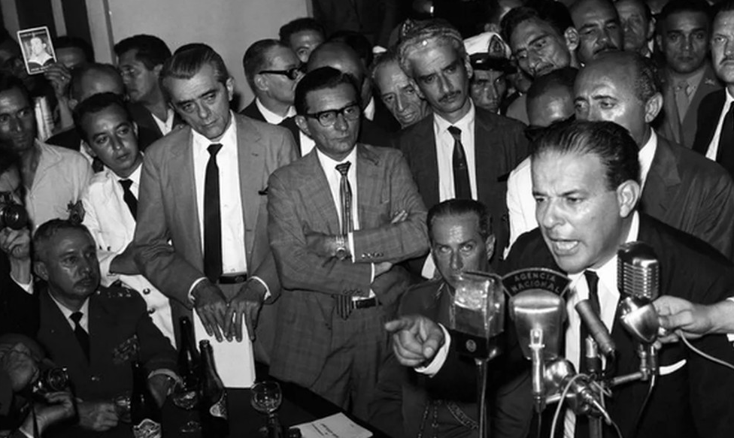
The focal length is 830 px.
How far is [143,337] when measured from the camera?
363 centimetres

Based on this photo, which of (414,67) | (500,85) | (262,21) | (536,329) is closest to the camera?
(536,329)

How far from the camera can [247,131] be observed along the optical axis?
389 cm

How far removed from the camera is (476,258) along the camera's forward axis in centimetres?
342

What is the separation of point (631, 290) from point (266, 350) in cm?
235

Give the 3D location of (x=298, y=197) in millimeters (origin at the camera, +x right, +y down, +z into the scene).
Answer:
(-296, -95, 3625)

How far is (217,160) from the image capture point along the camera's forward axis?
3861mm

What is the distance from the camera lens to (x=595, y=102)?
3270mm

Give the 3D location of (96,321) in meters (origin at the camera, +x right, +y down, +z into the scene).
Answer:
(-1.17, 0.45, 3.60)

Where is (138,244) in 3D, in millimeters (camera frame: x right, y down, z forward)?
(-1085, 121, 3948)

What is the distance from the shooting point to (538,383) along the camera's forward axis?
1569mm

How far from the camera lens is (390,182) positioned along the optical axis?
370cm

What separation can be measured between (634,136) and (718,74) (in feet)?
3.53

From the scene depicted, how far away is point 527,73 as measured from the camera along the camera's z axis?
15.5 ft

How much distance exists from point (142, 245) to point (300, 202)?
0.85 meters

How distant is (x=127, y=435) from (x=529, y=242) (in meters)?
1.58

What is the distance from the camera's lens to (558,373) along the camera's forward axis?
1.64 meters

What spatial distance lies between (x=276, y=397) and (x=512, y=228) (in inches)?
50.6

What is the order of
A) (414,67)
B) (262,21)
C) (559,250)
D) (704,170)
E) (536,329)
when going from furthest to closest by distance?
(262,21) > (414,67) > (704,170) > (559,250) > (536,329)

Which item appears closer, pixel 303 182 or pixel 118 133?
pixel 303 182

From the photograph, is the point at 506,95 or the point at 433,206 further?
the point at 506,95

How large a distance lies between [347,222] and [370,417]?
33.6 inches

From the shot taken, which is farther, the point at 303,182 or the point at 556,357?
the point at 303,182
